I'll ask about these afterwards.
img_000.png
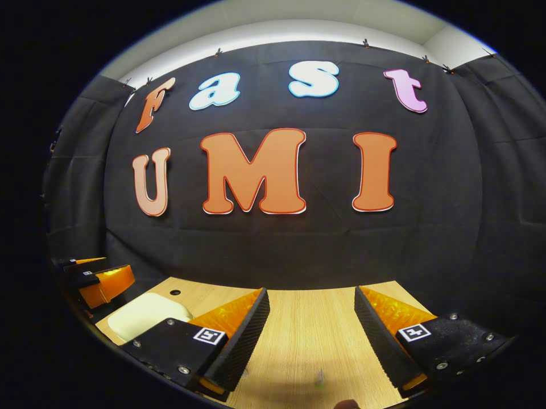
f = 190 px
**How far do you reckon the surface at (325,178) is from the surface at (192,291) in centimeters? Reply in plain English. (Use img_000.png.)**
It comes to 76 centimeters.

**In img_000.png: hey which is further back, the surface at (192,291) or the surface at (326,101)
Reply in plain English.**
It's the surface at (192,291).

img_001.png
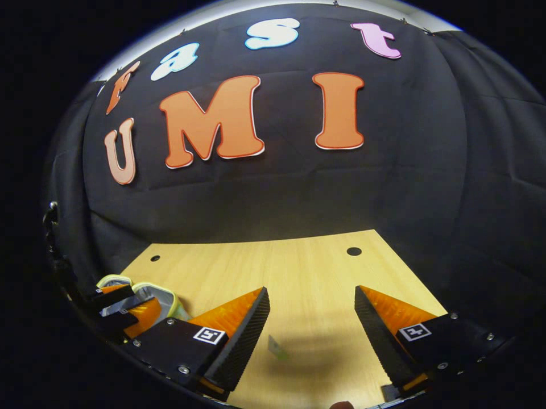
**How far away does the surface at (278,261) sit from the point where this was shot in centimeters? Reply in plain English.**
58 centimeters from the camera.

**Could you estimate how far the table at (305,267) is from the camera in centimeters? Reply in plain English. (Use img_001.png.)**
Looks like 53 centimeters.

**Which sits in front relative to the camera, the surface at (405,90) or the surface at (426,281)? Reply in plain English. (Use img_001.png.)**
The nearer one is the surface at (405,90).

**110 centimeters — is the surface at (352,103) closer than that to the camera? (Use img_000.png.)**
Yes.

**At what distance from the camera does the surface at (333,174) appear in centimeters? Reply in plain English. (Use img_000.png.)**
Around 54 centimeters.

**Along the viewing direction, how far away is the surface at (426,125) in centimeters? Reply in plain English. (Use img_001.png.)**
Roughly 42 centimeters from the viewpoint.

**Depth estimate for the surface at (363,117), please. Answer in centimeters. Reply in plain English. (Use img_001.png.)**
That's 46 centimeters.

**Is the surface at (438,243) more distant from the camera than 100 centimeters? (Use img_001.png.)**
No.

